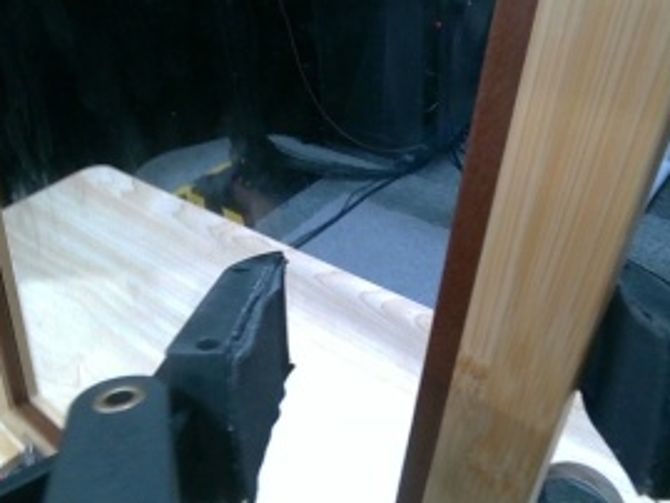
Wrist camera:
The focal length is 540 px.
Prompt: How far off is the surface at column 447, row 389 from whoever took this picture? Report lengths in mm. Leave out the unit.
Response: 83

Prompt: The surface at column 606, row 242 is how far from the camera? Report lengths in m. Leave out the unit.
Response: 0.067

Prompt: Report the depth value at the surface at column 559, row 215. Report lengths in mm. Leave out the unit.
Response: 68

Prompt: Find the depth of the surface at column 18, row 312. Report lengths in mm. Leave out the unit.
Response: 224

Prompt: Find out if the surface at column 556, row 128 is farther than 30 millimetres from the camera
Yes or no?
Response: yes

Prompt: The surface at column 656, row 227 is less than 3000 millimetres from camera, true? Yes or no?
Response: yes

